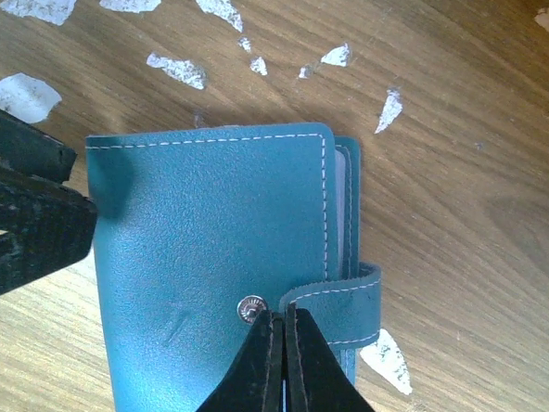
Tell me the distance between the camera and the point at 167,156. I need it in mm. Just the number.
96

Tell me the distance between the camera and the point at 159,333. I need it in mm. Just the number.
106

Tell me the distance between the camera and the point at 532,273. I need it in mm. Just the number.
126

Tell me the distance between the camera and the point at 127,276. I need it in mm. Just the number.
103

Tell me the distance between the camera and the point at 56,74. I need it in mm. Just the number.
115

